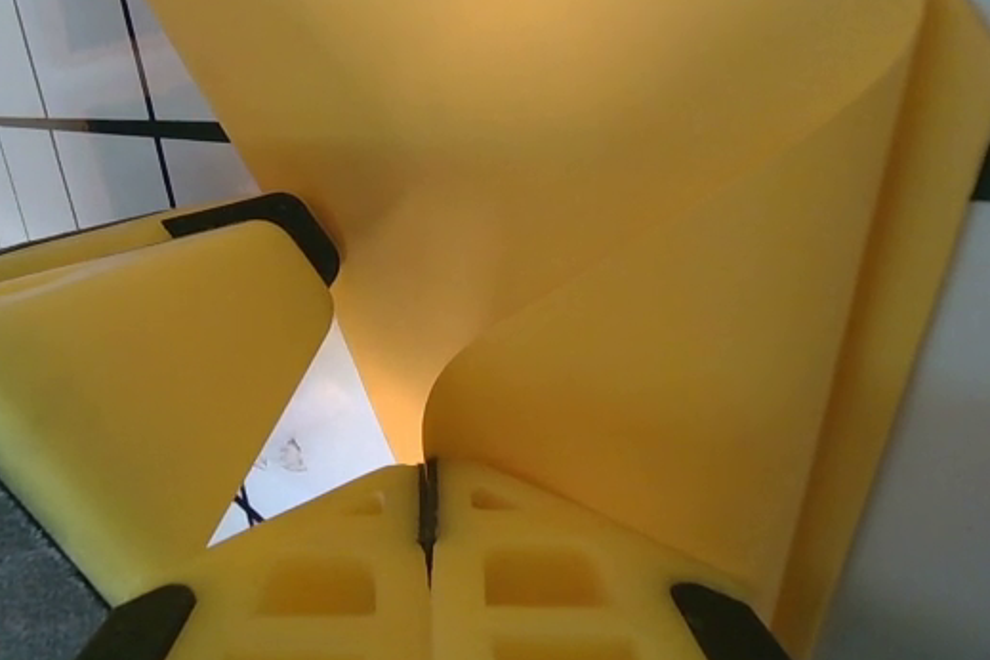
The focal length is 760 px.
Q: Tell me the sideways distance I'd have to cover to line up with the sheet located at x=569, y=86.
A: 13mm to the right
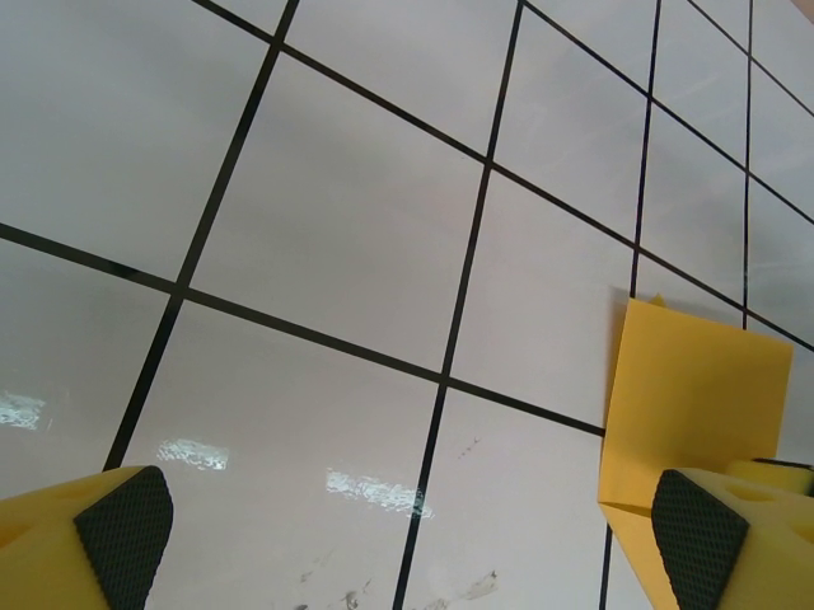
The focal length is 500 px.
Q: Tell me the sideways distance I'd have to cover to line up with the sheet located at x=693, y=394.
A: 144mm to the right
